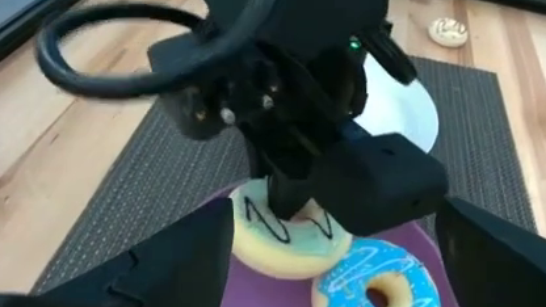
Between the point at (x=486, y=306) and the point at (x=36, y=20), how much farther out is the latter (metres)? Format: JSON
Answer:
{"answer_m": 0.39}
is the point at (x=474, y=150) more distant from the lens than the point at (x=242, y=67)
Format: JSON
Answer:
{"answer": true}
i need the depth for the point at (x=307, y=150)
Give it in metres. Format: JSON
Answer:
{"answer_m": 0.21}
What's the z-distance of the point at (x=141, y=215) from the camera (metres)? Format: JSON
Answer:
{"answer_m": 0.32}
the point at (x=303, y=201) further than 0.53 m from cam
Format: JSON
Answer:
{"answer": false}
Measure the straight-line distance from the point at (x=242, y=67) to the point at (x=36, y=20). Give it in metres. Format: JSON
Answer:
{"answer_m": 0.39}
